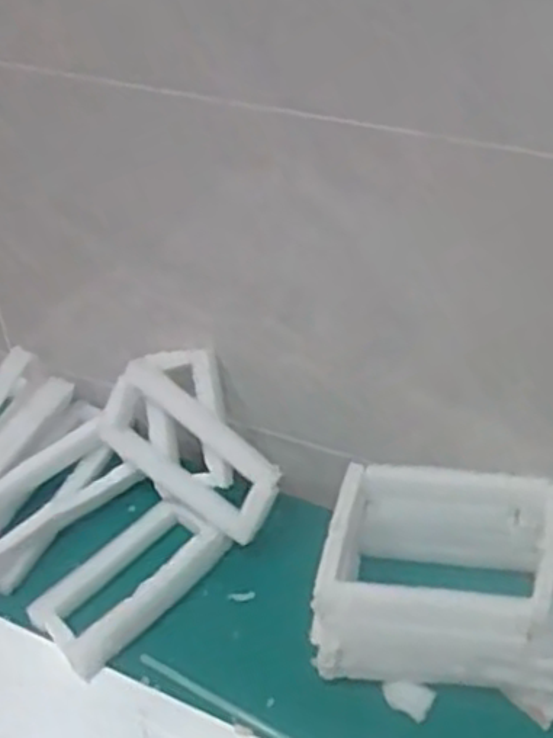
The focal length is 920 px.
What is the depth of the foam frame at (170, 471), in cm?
97.6
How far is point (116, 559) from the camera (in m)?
0.923
